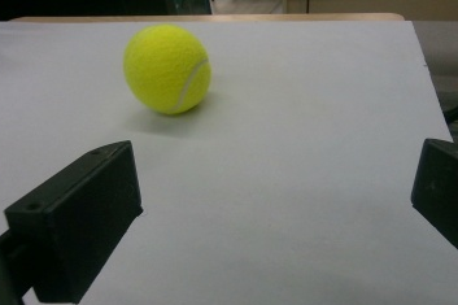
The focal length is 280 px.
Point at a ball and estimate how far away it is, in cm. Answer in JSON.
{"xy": [168, 69], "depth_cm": 19.5}
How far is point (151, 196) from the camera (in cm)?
17.1
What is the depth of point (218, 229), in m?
0.15
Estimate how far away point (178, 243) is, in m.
0.14
